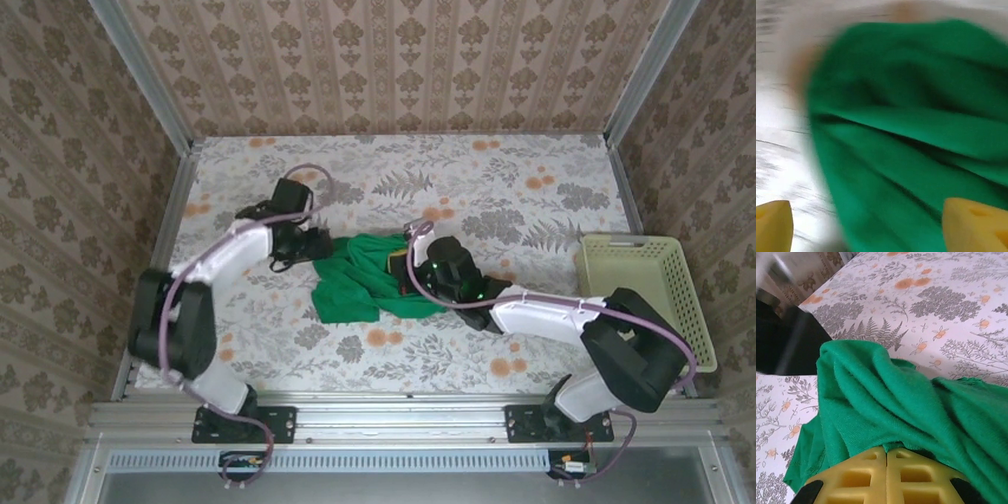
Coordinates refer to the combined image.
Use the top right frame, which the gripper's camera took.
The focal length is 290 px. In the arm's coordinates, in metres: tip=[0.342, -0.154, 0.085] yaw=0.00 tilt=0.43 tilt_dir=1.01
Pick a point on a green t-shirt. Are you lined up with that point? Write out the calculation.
Green t-shirt: pixel (934, 150)
Where the gripper would land: (839, 162)
Error right in the picture ≈ 0.050 m
Error up in the picture ≈ 0.004 m
Picture right, in the arm's axes = (cos(yaw), sin(yaw)) = (cos(0.00), sin(0.00)) = (1.000, 0.000)
Picture up, in the arm's axes = (-sin(yaw), cos(yaw)) = (0.000, 1.000)
Move = error right * picture right + error up * picture up = 0.050 * (1.000, 0.000) + 0.004 * (0.000, 1.000) = (0.050, 0.004) m
Goal = tip + move = (0.342, -0.154) + (0.050, 0.004) = (0.392, -0.150) m
Distance to move = sqrt(0.050^2 + 0.004^2) = 0.050 m
Lined up (within 0.02 m)? 0.050 >= 0.02, so no
